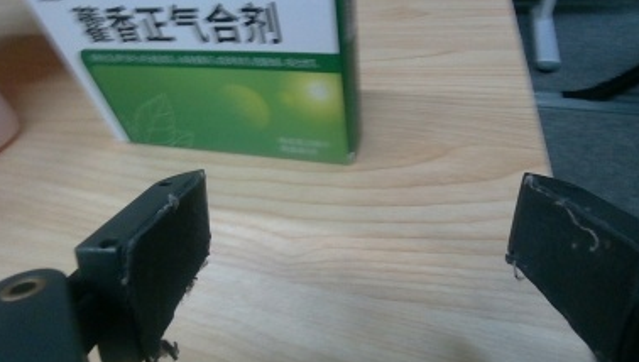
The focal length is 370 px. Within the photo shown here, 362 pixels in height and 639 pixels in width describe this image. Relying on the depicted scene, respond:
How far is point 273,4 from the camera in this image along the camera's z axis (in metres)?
0.135

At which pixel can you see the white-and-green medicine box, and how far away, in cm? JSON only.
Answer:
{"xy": [218, 65], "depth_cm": 15.9}

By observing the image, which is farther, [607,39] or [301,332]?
[607,39]

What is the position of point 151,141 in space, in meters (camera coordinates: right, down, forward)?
(-0.094, -0.022, 0.205)

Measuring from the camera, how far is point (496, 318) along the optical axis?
0.398 feet

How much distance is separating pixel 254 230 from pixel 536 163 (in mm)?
132

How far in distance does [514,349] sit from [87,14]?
20.8cm

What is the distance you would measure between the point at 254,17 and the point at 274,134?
0.184 ft

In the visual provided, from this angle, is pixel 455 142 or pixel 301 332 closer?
pixel 301 332

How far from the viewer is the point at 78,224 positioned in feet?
0.563

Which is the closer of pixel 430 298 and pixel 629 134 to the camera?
pixel 430 298

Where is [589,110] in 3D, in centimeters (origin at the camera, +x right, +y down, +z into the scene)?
(73.9, -19.2, 99.0)

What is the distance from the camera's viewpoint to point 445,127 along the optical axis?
0.193m

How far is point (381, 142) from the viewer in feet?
0.624

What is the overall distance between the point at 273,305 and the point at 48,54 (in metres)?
0.328

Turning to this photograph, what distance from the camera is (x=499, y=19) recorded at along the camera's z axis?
279 millimetres

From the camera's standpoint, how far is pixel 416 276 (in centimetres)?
13.5

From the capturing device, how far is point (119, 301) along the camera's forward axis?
6.4 centimetres
